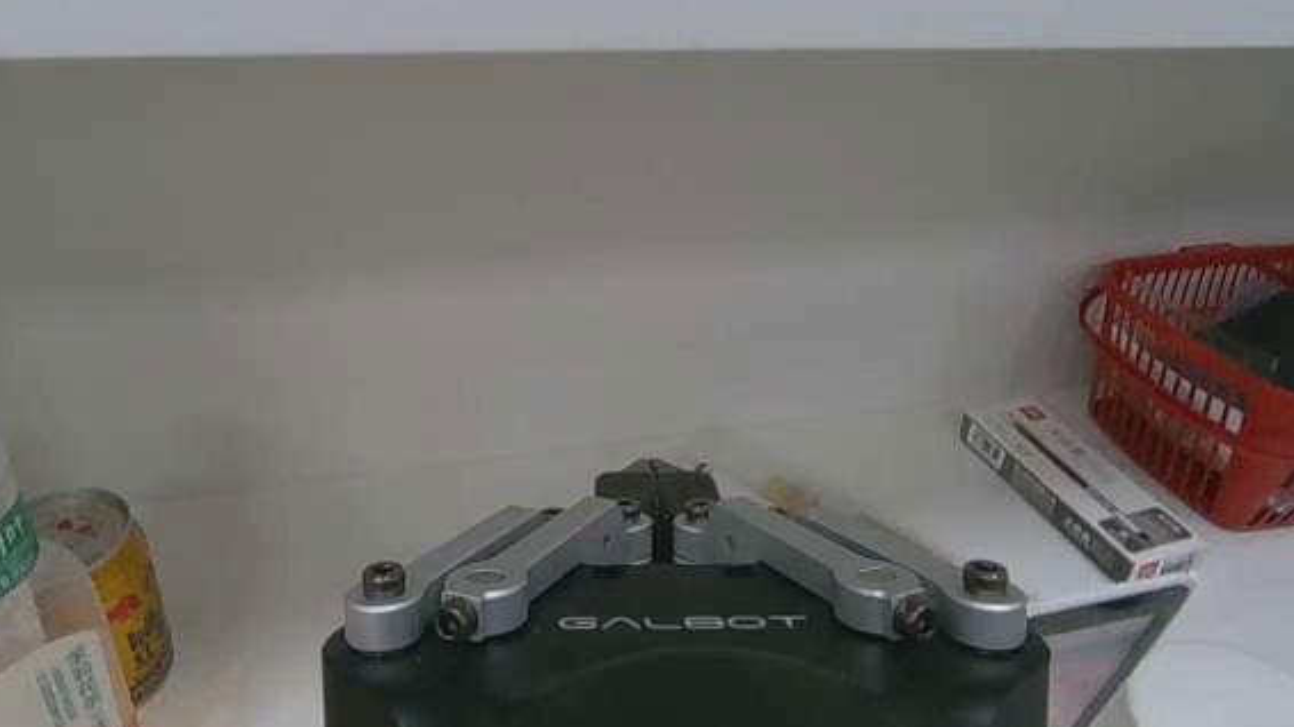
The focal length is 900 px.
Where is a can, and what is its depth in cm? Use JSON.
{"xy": [88, 520], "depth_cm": 39.9}
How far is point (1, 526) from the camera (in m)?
0.283
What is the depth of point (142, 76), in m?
0.421
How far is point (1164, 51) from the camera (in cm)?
56.7
